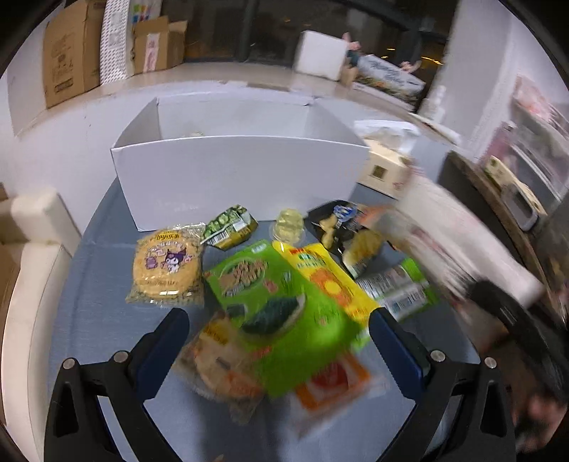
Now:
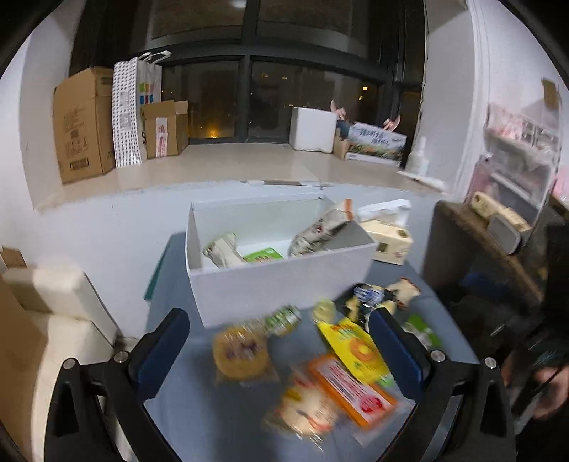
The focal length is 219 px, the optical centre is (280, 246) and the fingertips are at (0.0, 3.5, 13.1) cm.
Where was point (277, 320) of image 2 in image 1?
[220, 224]
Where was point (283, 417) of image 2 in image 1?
[195, 362]
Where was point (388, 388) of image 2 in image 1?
[360, 354]
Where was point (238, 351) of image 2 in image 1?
[162, 258]
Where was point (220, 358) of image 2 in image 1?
[138, 267]
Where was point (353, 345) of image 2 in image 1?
[317, 278]
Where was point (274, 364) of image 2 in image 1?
[204, 283]
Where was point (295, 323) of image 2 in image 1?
[243, 233]
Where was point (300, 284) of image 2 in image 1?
[261, 180]
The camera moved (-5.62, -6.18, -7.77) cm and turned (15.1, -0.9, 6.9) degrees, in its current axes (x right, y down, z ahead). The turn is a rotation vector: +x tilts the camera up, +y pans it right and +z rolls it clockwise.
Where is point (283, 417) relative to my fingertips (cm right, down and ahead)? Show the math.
Same point in image 1: (195, 362)
Lens distortion: too large to triangulate
Estimated depth ≈ 19.8 cm
Right of the camera ≈ 0.4 cm
Down from the camera ≈ 20.0 cm
Offset = (right, down, depth) - fingertips = (0.4, 20.0, 19.8) - (0.0, 3.5, 13.1) = (0.4, 16.5, 6.7) cm
Between the fingers? no
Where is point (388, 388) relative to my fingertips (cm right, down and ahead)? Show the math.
Same point in image 1: (360, 354)
Lens distortion: too large to triangulate
Estimated depth ≈ 23.8 cm
Right of the camera ≈ 15.6 cm
Down from the camera ≈ 20.5 cm
Offset = (right, down, depth) - fingertips = (15.6, 20.5, 23.8) - (0.0, 3.5, 13.1) = (15.6, 17.0, 10.7) cm
Between the fingers? no
